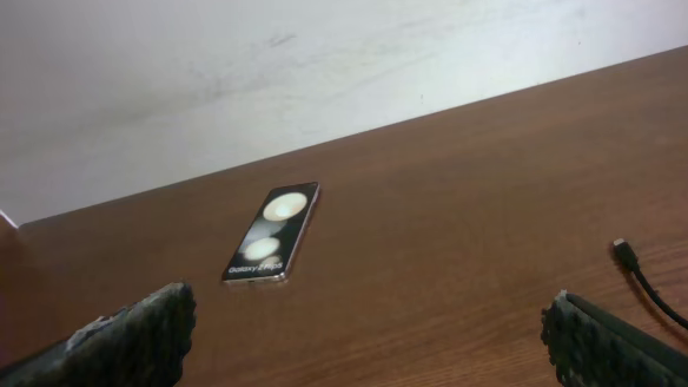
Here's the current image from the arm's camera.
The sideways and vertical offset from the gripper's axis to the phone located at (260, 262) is 12 cm left and 18 cm down.
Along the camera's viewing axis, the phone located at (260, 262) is 39 cm out.
